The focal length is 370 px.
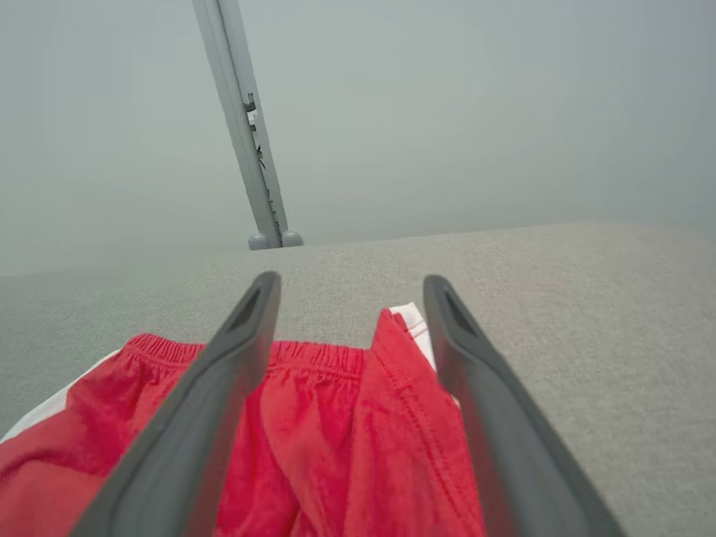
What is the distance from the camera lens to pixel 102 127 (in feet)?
2.018

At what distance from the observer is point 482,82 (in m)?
0.557

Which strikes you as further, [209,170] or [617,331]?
[209,170]

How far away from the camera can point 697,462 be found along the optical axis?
169 mm

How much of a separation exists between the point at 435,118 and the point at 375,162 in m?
0.121

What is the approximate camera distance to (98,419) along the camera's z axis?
18.9cm

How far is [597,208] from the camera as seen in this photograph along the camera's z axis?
2.165ft

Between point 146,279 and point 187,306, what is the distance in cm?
9.7

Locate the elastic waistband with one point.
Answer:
[322, 356]

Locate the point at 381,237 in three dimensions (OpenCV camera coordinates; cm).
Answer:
(4.4, -6.2, 71.4)

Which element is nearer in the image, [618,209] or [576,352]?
[576,352]

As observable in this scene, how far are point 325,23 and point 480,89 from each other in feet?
0.837

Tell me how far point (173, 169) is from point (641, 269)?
27.58 inches

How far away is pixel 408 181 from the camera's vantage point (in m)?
0.649

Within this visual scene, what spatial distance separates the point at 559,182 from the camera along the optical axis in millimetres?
637

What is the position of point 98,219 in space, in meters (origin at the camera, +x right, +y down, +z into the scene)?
(-0.522, -0.099, 0.715)

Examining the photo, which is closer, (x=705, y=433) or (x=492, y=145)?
(x=705, y=433)

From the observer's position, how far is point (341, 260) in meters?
0.368
